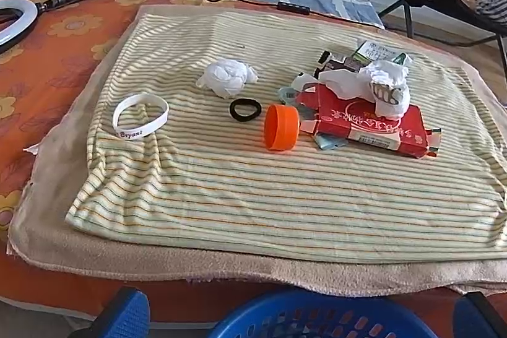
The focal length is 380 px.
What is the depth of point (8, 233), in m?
0.260
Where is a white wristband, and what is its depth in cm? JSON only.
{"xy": [139, 116], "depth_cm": 37.9}
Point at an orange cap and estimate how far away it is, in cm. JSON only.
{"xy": [280, 128], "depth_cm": 36.0}
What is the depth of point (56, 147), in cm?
32.4
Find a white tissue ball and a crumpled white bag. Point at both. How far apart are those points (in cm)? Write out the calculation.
White tissue ball: pixel (227, 77), depth ≈ 42.3 cm
Crumpled white bag: pixel (372, 83), depth ≈ 40.3 cm
Offset in the image plane ≈ 16.3 cm
Depth offset = 42.3 - 40.3 = 2.0 cm
Distance = √(offset in the image plane² + depth offset²) = √(16.3² + 2.0²) = 16.4 cm
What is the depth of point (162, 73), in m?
0.447
